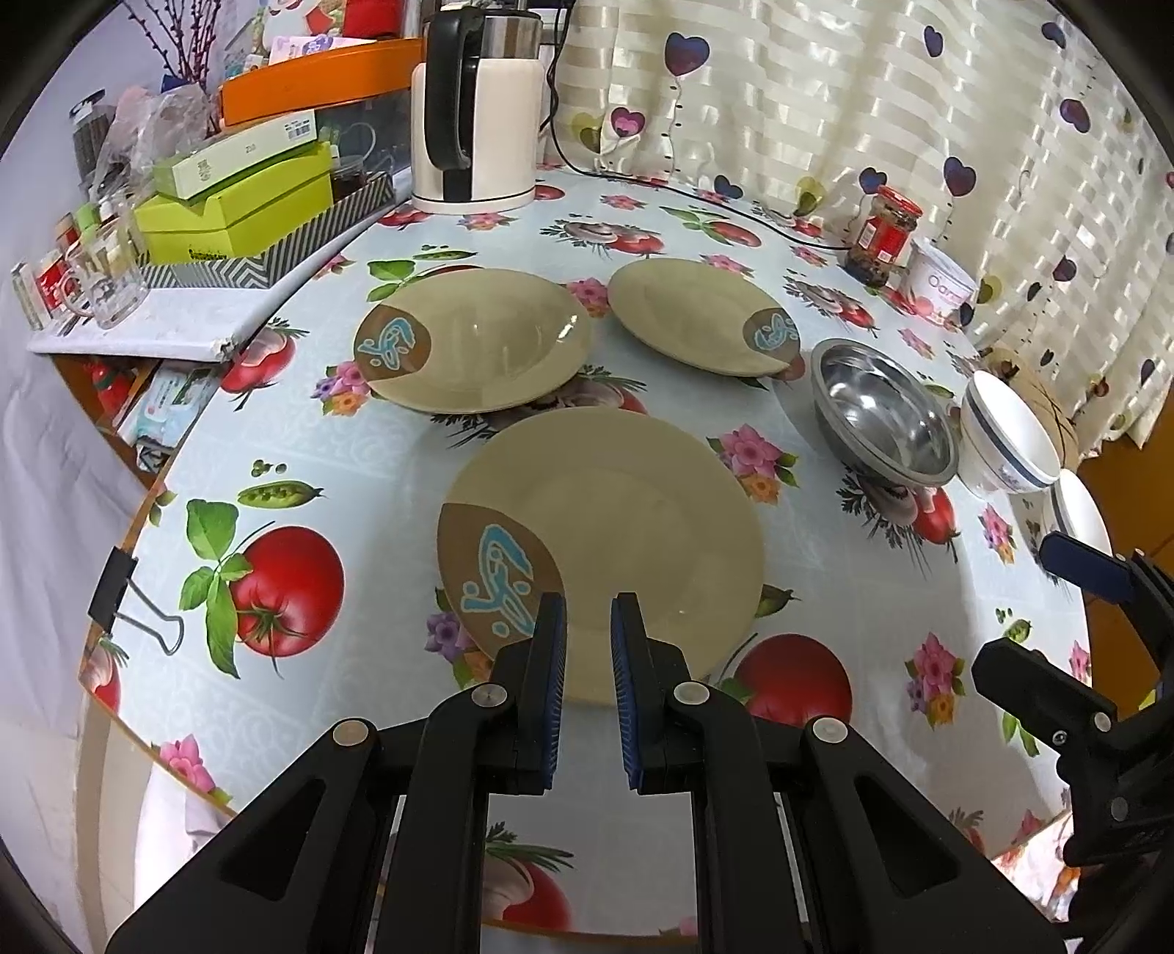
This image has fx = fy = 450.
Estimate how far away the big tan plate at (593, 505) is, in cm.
20.4
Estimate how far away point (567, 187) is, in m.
0.481
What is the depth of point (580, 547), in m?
0.205
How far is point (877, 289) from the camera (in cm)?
46.1
